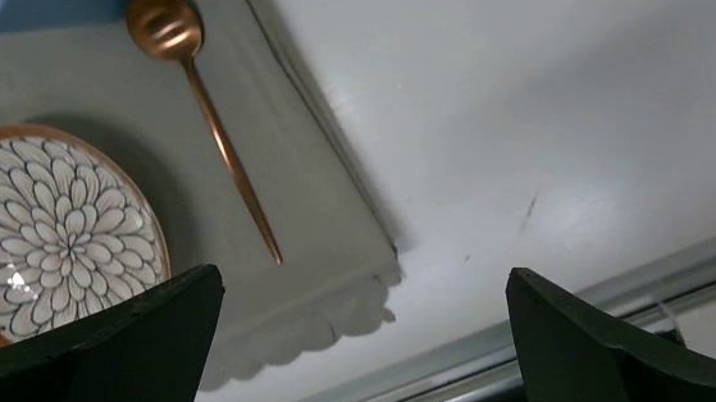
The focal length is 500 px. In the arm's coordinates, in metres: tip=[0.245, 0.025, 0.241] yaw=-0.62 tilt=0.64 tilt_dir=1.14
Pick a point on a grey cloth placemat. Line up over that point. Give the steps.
Grey cloth placemat: pixel (300, 183)
Going straight down, the gripper lands at: (419, 163)
Gap right in the picture ≈ -0.089 m
Gap up in the picture ≈ -0.015 m
Picture right, in the arm's axes = (cos(yaw), sin(yaw)) = (cos(-0.62), sin(-0.62)) = (0.814, -0.581)
Picture up, in the arm's axes = (-sin(yaw), cos(yaw)) = (0.581, 0.814)
Move = gap right × picture right + gap up × picture up = -0.089 × (0.814, -0.581) + (-0.015) × (0.581, 0.814) = (-0.081, 0.039) m
Goal = tip + move = (0.245, 0.025) + (-0.081, 0.039) = (0.164, 0.064) m
Distance to move = √((-0.081)² + 0.039²) = 0.090 m
Lined up before the move (within 0.02 m)? 0.090 ≥ 0.02, so no
